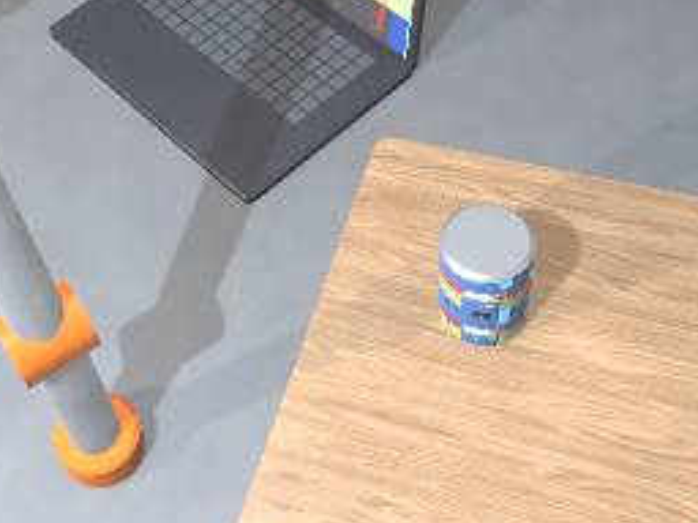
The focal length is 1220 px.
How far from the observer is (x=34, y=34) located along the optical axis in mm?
1283

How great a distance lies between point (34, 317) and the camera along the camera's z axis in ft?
2.649

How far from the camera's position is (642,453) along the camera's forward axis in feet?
3.282

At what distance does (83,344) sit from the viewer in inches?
33.29

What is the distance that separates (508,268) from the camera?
966 mm

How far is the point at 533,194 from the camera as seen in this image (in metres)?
1.135

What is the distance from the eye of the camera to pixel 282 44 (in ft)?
4.052

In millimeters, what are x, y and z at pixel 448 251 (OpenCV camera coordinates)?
(77, -8, 977)

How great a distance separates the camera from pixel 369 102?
1190 millimetres

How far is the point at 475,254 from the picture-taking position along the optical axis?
97.4 centimetres
